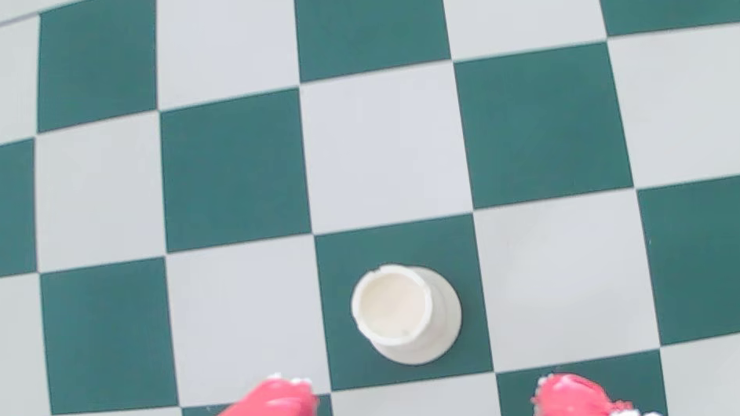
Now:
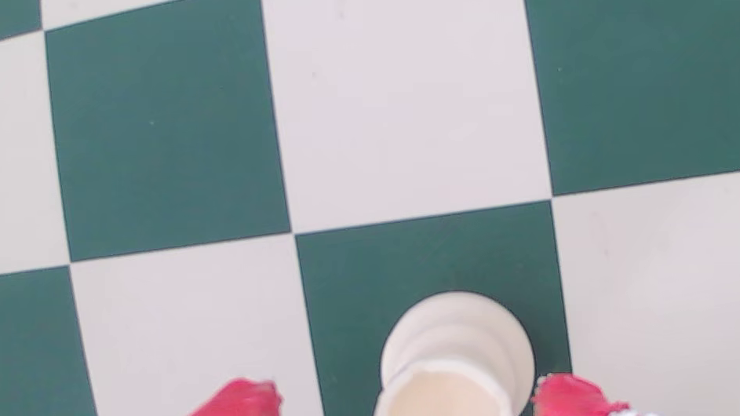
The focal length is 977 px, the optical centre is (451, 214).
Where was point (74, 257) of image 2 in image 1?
[169, 250]
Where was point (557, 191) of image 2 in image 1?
[476, 206]
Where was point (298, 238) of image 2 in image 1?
[316, 237]
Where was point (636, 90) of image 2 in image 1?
[526, 146]
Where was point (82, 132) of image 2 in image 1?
[182, 173]
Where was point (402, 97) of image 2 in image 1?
[383, 152]
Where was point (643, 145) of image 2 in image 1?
[531, 179]
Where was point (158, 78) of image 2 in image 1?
[234, 141]
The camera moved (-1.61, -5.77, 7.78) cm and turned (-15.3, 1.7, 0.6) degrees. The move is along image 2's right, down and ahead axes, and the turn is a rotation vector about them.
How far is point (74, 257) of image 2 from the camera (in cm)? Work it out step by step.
Match in image 1: (169, 250)
Lens distortion: too large to triangulate
Estimated depth ≈ 14.4 cm
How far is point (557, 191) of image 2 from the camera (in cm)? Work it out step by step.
Match in image 1: (476, 206)
Lens distortion: small
Corrected for the turn = (476, 206) rotated by (15.3, -1.7, -0.6) degrees = (446, -62)
Shift in y = -62 - 191 = -253 px
Pixels from centre = -62 - 214 = -276 px
Depth = (focal length · move down - pixels from centre · move ahead) / shift = (977 · (-5.77) - (-276) · 7.78) / (-253) = (-5637.29 - (-2147.28)) / (-253) = -3490.01 / (-253) = 13.8 cm
